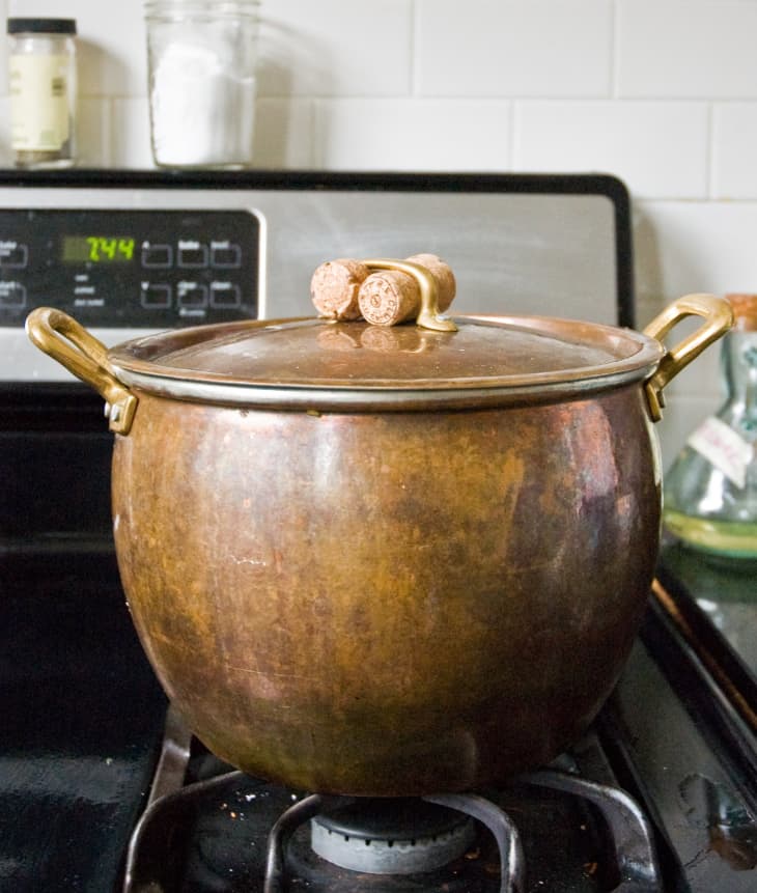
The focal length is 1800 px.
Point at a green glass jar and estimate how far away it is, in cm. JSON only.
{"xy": [723, 456], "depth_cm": 108.6}
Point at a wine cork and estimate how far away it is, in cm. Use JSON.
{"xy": [403, 291], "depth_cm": 80.2}
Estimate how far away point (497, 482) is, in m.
0.71
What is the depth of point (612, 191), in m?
1.14
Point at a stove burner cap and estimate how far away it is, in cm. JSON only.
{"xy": [391, 835], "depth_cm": 79.5}
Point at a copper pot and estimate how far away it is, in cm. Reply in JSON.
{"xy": [385, 531], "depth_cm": 70.9}
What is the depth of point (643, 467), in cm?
77.4
